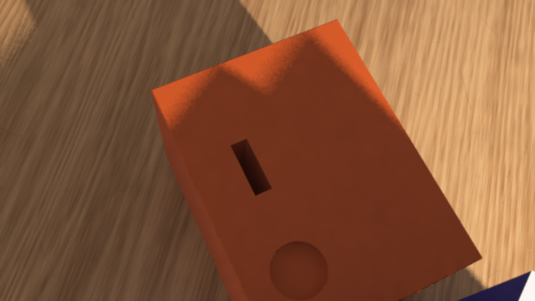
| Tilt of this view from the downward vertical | 23° |
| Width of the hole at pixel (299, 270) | 2.1cm |
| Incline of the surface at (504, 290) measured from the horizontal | 90° |
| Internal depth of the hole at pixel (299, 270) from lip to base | 0.4cm |
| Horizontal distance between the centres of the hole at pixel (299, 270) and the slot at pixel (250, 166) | 4.3cm |
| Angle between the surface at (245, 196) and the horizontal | 0° |
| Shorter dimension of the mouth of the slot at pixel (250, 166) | 0.7cm |
